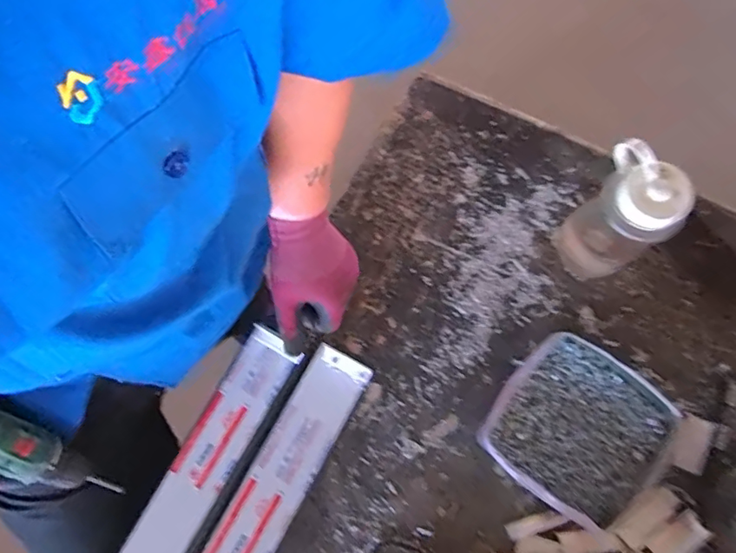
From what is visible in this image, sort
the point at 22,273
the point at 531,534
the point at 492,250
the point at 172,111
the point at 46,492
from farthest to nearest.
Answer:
the point at 492,250 → the point at 531,534 → the point at 46,492 → the point at 172,111 → the point at 22,273

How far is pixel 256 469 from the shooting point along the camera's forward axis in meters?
0.634

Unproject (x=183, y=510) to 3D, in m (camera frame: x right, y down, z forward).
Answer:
(-0.221, 0.280, 0.627)

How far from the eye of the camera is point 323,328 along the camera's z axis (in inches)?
24.40

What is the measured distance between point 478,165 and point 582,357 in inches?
11.90

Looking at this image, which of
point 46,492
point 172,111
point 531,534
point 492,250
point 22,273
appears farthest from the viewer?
point 492,250

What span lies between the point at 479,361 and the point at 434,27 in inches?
17.45

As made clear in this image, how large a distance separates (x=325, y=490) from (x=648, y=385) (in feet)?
1.382

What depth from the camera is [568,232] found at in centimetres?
72.0

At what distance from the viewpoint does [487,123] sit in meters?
0.782

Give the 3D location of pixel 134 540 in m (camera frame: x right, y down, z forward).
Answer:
(-0.278, 0.315, 0.624)

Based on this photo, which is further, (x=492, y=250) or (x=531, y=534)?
(x=492, y=250)

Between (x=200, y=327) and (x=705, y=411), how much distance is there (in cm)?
63.9

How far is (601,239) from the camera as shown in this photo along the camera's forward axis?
69.2 centimetres

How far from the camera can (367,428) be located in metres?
0.676

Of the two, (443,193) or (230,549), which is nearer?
(230,549)

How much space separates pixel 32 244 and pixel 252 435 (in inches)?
18.50

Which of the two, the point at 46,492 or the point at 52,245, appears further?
the point at 46,492

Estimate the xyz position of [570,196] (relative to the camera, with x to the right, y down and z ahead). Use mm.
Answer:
(291, -115, 753)

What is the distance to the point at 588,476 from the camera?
2.122 feet

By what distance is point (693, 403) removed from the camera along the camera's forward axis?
0.683 metres

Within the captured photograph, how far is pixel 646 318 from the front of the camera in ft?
2.326

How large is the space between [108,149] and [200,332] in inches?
14.22
